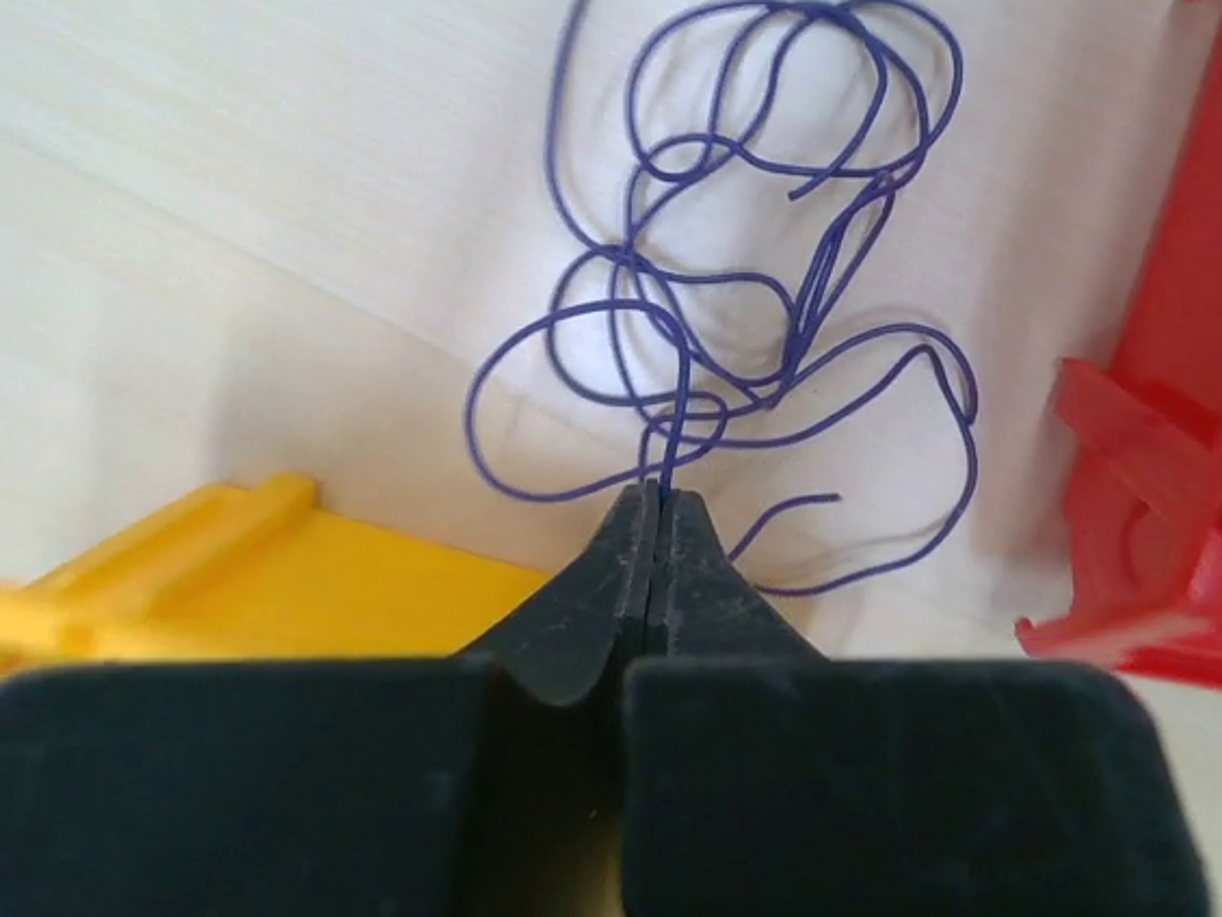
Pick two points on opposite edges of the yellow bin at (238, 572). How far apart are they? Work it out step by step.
Actual span ≈ 9.2 cm
Edges: (47, 575), (486, 560)
Span in pixels = √((486 − 47)² + (575 − 560)²) = 439 px
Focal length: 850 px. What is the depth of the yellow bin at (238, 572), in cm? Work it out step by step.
Distance from the camera = focal length × actual span ÷ span in pixels = 850 × 9.2 ÷ 439 = 17.8 cm
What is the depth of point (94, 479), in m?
0.229
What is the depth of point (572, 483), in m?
0.217
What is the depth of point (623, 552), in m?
0.108
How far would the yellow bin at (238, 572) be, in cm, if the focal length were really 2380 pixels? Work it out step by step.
Distance from the camera = focal length × actual span ÷ span in pixels = 2380 × 9.2 ÷ 439 = 49.9 cm
